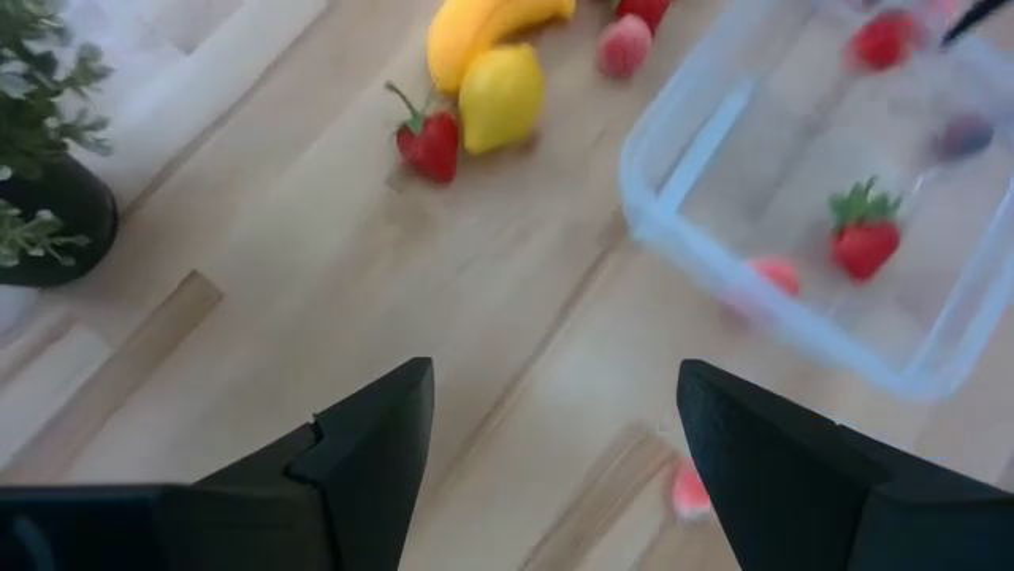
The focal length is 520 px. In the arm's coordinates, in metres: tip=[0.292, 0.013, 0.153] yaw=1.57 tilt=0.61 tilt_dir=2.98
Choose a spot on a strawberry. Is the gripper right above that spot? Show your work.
Strawberry: pixel (867, 235)
Where the gripper would land: (498, 404)
Gap right in the image ~ 0.185 m
Gap up in the image ~ 0.082 m
Image right, in the arm's axes = (cos(yaw), sin(yaw)) = (cos(1.57), sin(1.57)) = (0.001, 1.000)
Image up, in the arm's axes = (-sin(yaw), cos(yaw)) = (-1.000, 0.001)
Move = gap right * image right + gap up * image up = 0.185 * (0.001, 1.000) + 0.082 * (-1.000, 0.001) = (-0.082, 0.185) m
New position = tip + move = (0.292, 0.013) + (-0.082, 0.185) = (0.210, 0.198) m
Length of the move = sqrt((-0.082)**2 + 0.185**2) = 0.202 m
Lined up (within 0.02 m)? 0.202 >= 0.02, so no
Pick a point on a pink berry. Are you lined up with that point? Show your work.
Pink berry: pixel (625, 42)
Where the gripper would land: (498, 404)
Gap right in the image ~ 0.065 m
Gap up in the image ~ 0.191 m
Image right, in the arm's axes = (cos(yaw), sin(yaw)) = (cos(1.57), sin(1.57)) = (0.001, 1.000)
Image up, in the arm's axes = (-sin(yaw), cos(yaw)) = (-1.000, 0.001)
Move = gap right * image right + gap up * image up = 0.065 * (0.001, 1.000) + 0.191 * (-1.000, 0.001) = (-0.191, 0.065) m
New position = tip + move = (0.292, 0.013) + (-0.191, 0.065) = (0.101, 0.078) m
Length of the move = sqrt((-0.191)**2 + 0.065**2) = 0.202 m
Lined up (within 0.02 m)? 0.202 >= 0.02, so no
